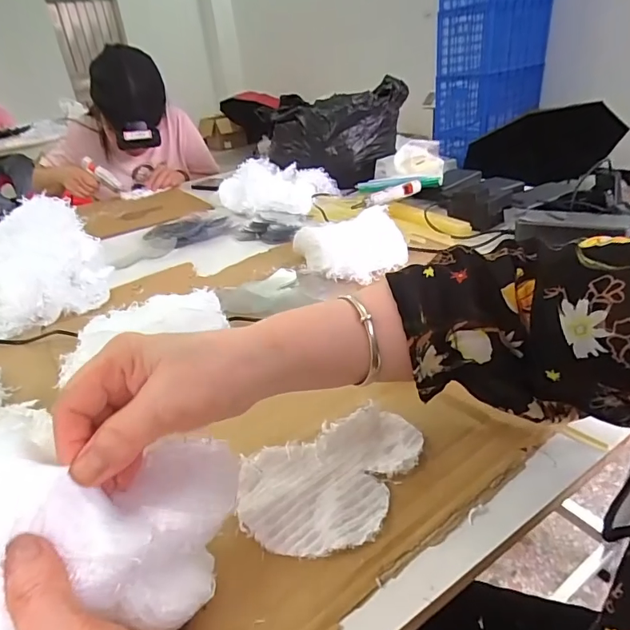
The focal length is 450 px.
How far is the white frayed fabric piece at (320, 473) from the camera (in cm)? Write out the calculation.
Edge pixels: (238, 521), (423, 444)
True span: about 14.1 cm
Span in the image = sqrt((423 - 238)^2 + (521 - 444)^2) = 200 px
Distance = focal length * true span / span in the image = 450 * 14.1 / 200 = 31.7 cm
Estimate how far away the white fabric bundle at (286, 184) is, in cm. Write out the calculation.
Edge pixels: (218, 188), (339, 190)
True span: about 25.1 cm
Span in the image = sqrt((339 - 218)^2 + (190 - 188)^2) = 121 px
Distance = focal length * true span / span in the image = 450 * 25.1 / 121 = 93.3 cm
